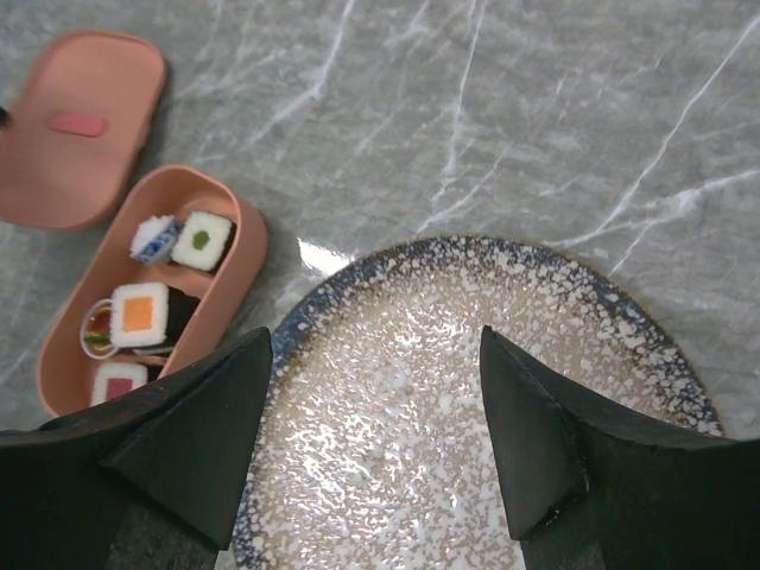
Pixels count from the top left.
Given the gripper's current pointing direction, how far ahead of the fingertips is the speckled plate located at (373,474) (inches)?
approx. 0.3 inches
